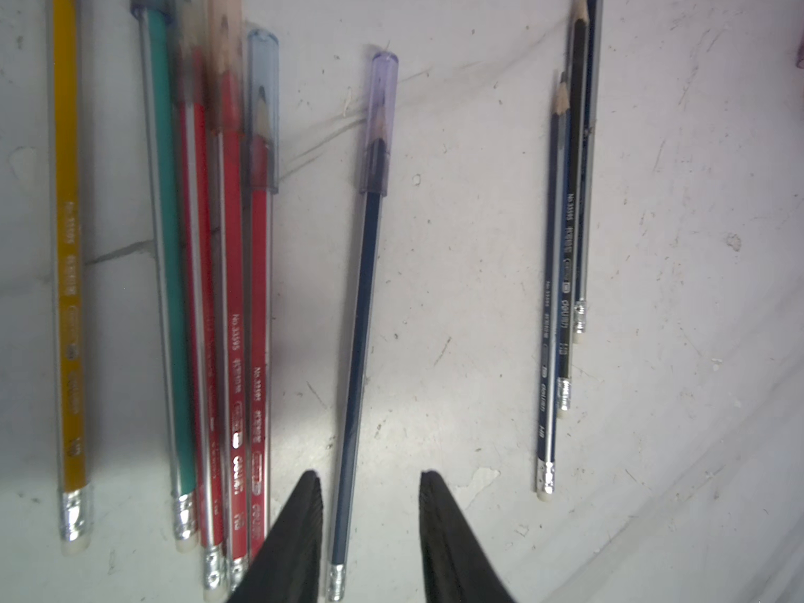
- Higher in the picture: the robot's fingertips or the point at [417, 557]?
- The robot's fingertips are higher in the picture.
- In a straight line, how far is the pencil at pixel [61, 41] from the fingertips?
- Something like 0.143 meters.
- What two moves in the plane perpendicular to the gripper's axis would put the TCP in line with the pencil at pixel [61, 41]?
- Shift 0.086 meters left and 0.101 meters up.
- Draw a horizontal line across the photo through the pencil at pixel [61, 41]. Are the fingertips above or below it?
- The fingertips appear below the pencil at pixel [61, 41] in the photo.
